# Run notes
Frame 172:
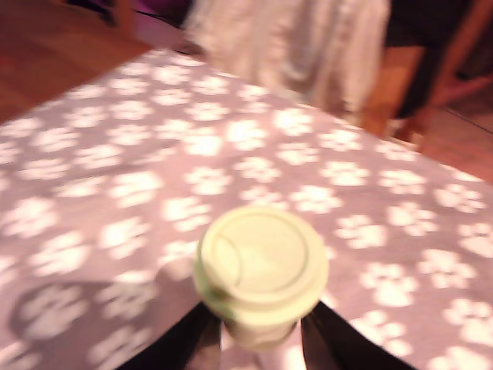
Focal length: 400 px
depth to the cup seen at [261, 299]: 9 centimetres
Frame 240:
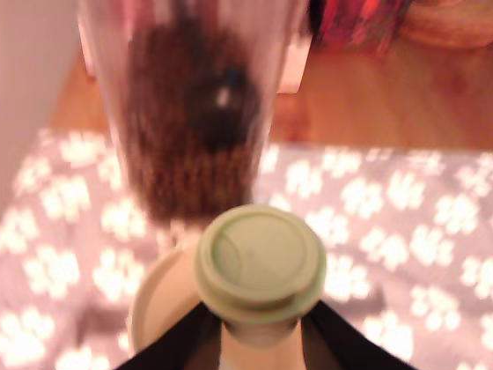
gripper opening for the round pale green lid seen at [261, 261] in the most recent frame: 3 centimetres
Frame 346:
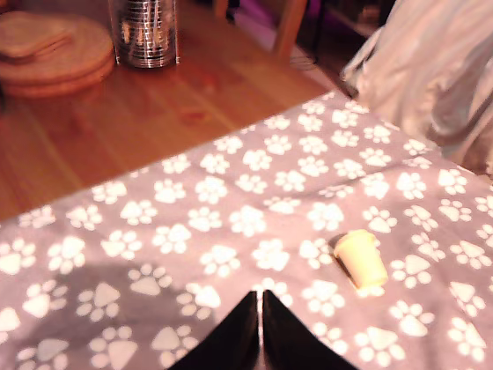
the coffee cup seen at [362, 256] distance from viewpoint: 32 centimetres
